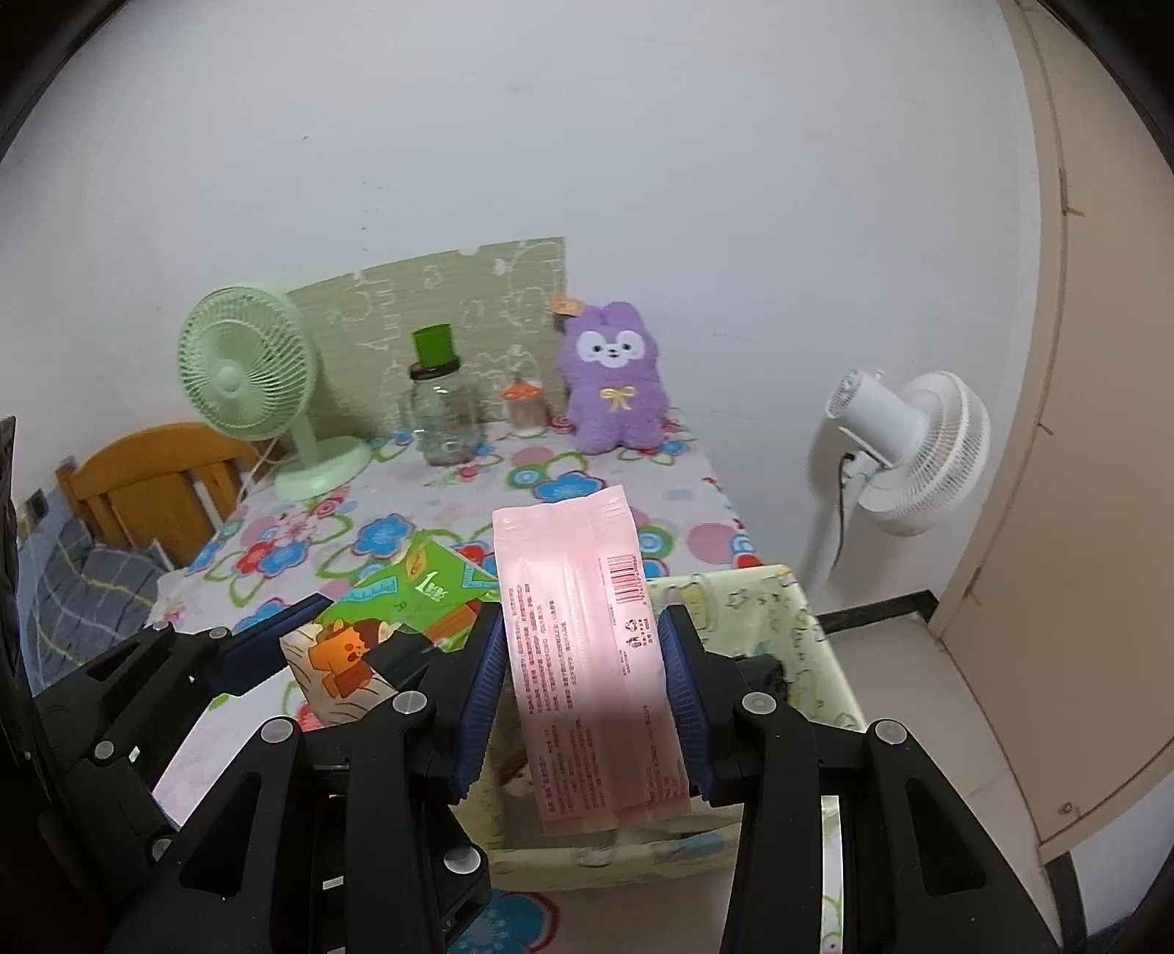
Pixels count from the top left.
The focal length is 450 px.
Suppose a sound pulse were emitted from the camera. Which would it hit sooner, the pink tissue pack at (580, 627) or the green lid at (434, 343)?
the pink tissue pack
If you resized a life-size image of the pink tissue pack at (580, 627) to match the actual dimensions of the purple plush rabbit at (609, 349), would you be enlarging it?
yes
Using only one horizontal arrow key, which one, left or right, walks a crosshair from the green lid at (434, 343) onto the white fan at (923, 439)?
right
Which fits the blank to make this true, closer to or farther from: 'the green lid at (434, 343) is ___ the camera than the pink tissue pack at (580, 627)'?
farther from
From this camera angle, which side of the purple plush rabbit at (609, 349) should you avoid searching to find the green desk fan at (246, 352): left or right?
right
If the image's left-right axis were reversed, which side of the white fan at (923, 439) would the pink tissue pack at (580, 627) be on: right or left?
right
